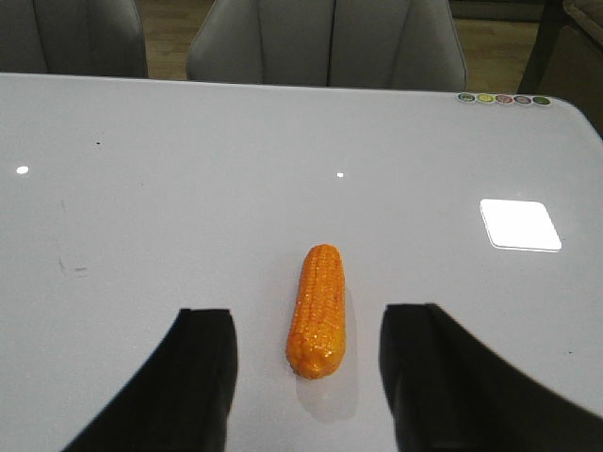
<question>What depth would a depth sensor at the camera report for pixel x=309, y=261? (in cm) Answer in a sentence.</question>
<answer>The camera is separated from pixel x=309, y=261 by 42 cm.</answer>
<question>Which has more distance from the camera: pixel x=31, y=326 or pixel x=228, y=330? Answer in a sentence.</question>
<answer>From the camera's viewpoint, the farther of pixel x=228, y=330 and pixel x=31, y=326 is pixel x=31, y=326.</answer>
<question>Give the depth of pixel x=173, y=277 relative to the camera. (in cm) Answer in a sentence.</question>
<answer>Relative to the camera, pixel x=173, y=277 sits at a depth of 44 cm.</answer>
